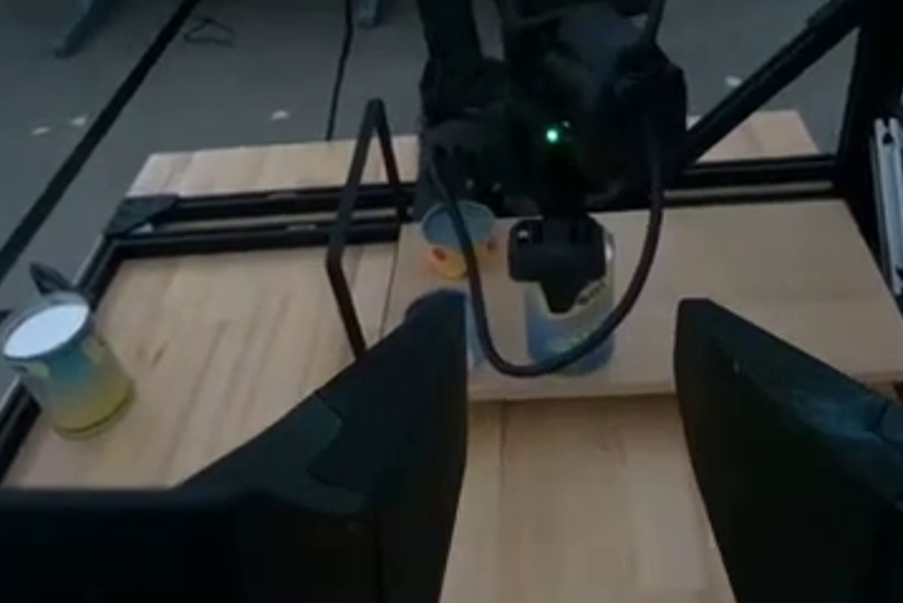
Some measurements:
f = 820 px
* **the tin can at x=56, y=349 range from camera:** 0.60 meters
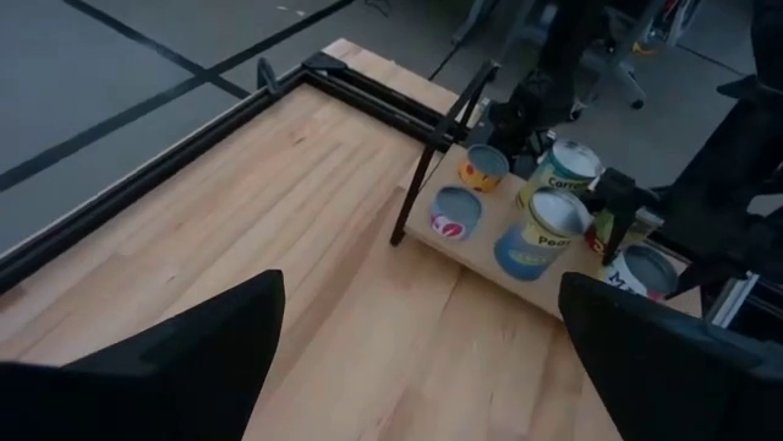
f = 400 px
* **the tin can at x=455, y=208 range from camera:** 0.49 meters
